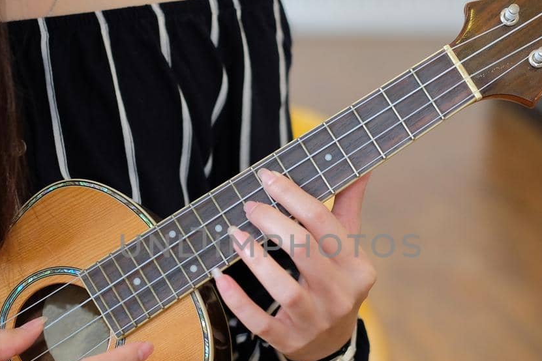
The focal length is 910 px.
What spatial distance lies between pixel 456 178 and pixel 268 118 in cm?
215

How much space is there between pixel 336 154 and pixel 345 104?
8.76 ft

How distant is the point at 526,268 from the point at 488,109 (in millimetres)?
1424

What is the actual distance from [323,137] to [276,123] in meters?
0.15

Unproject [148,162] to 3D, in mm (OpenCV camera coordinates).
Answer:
(-102, -15, 758)

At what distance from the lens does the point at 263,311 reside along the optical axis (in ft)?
2.13

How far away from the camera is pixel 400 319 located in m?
2.03

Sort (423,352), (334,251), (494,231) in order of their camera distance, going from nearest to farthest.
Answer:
(334,251), (423,352), (494,231)

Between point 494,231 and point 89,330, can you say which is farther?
point 494,231

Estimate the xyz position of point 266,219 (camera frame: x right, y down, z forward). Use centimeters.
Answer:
(0, 3, 62)

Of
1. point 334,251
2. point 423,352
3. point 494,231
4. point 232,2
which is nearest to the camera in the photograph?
point 334,251

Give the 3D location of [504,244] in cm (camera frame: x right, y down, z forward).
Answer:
(61, 17, 239)

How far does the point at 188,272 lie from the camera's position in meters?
0.66

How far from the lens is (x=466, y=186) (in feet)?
9.17

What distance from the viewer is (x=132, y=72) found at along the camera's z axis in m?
0.76

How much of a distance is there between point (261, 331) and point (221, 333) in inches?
2.4

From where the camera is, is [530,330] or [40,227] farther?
[530,330]

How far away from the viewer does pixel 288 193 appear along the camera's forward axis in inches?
24.5

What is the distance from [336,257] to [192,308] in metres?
0.12

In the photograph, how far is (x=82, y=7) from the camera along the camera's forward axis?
75 cm

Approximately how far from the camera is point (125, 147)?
2.48 ft

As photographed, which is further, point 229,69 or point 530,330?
point 530,330

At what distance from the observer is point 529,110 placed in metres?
3.53
